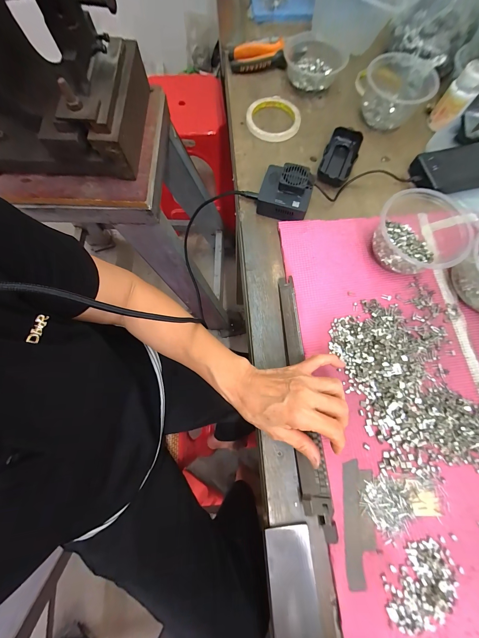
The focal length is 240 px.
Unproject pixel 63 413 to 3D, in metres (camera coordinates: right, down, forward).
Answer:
(-0.163, 0.087, 0.225)

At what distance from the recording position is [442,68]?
0.45 m

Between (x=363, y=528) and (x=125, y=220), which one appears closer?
(x=363, y=528)

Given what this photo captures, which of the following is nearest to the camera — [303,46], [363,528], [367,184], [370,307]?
[363,528]

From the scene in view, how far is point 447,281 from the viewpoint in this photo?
13.99 inches

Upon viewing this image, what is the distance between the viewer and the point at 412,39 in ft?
1.46

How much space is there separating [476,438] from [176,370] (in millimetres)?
498

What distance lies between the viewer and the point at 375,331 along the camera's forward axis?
1.075 feet

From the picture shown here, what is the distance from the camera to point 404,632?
0.25 metres

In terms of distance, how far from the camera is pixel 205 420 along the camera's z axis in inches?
20.71

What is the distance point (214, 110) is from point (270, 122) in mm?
483

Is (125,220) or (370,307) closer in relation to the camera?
(370,307)

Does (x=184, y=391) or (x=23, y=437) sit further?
(x=184, y=391)

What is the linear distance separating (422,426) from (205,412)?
38.3 centimetres

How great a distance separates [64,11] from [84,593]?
142.5cm

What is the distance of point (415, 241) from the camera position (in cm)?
36.2

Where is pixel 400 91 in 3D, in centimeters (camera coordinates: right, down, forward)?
(31.7, -44.9, 47.9)

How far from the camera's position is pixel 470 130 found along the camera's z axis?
17.10 inches

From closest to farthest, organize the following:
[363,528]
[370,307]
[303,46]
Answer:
[363,528]
[370,307]
[303,46]

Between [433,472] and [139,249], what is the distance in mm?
659

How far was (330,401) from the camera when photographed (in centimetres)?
25.9

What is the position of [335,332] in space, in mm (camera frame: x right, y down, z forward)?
(132, 18, 333)

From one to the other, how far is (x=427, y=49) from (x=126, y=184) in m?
0.60
